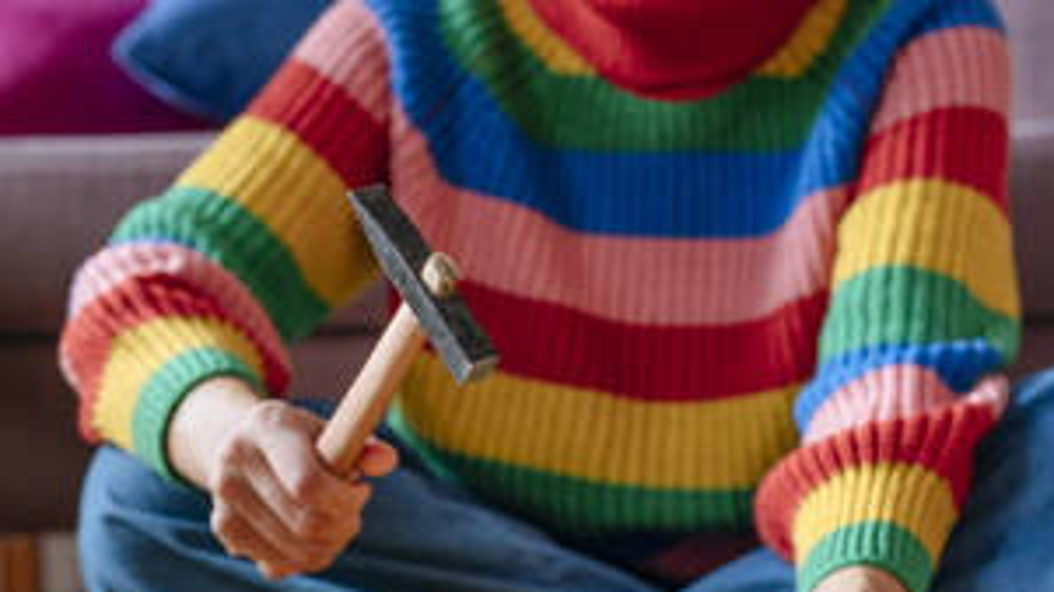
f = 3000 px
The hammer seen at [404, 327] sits 156 centimetres from the camera.
